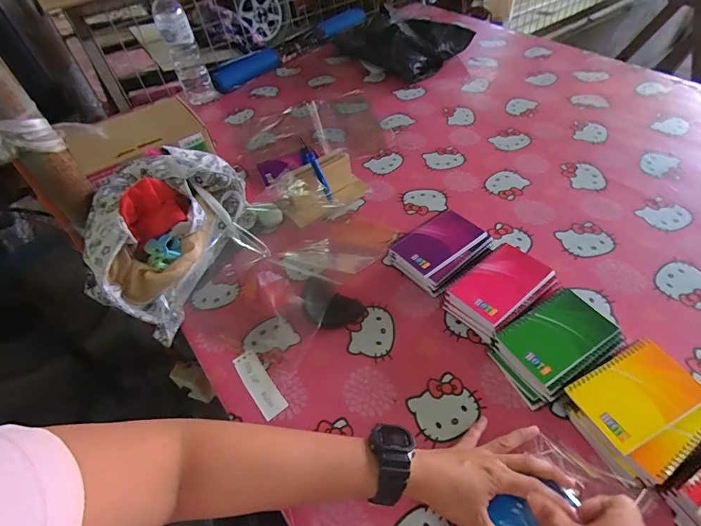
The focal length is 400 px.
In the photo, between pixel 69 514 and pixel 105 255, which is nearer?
pixel 69 514

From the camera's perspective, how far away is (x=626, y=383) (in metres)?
0.439

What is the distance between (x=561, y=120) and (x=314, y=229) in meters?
0.597

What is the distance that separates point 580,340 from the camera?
0.475m

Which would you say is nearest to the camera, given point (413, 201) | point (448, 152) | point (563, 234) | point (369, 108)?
point (563, 234)

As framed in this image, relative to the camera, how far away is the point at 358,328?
0.582 metres

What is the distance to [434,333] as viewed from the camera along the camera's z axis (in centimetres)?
56.1

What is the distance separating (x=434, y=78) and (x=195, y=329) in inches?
34.14

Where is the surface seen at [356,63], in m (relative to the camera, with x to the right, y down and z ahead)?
(0.018, -0.577, 1.160)

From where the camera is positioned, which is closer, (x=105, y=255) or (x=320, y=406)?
(x=320, y=406)

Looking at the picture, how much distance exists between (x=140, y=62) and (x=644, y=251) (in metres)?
1.905

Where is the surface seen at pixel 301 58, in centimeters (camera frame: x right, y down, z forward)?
(-15.0, -63.3, 124.7)

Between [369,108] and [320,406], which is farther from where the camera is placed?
[369,108]

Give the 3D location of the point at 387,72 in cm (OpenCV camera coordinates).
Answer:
(10.0, -50.8, 106.9)

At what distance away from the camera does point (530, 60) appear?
105.9 cm

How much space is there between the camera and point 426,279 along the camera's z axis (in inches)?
22.73

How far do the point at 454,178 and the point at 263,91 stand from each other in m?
0.625

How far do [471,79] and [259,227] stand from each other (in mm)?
690

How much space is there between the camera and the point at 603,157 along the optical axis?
2.533ft

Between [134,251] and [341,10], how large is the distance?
1.124 m

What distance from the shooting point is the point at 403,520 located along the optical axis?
422mm

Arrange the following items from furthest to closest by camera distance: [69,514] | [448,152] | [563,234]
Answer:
[448,152] → [563,234] → [69,514]

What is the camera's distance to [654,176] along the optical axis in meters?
0.720
